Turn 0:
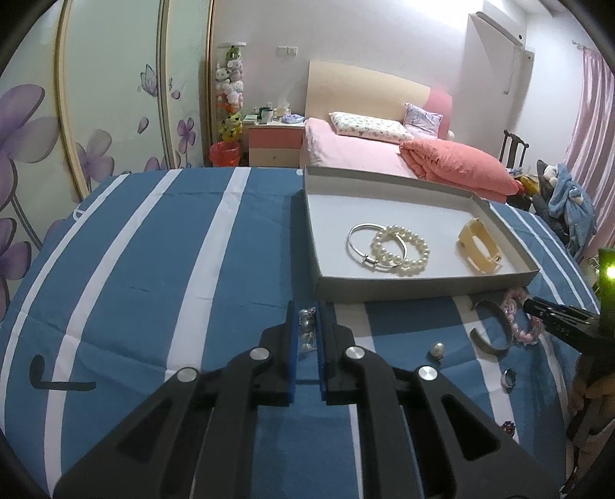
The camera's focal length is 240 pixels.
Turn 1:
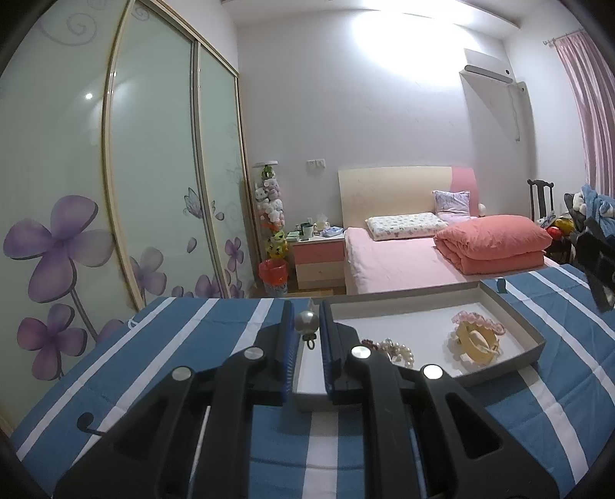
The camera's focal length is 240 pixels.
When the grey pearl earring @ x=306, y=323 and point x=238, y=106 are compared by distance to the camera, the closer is the grey pearl earring @ x=306, y=323.
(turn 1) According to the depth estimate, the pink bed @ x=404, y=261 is 1.36 metres from the camera.
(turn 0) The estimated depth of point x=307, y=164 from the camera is 1.45 metres.
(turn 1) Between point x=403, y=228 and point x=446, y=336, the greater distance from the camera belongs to point x=403, y=228.
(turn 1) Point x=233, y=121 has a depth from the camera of 1.92 metres.
